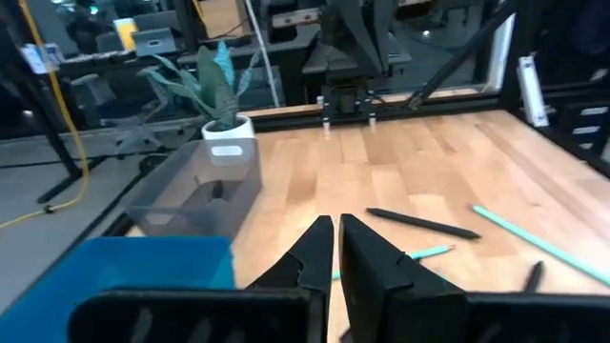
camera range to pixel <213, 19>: 46.0 inches
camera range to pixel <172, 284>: 14.6 inches
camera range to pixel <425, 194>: 18.1 inches
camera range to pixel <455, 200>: 17.3 inches
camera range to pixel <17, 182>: 103.9 inches
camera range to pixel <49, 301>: 12.1 inches
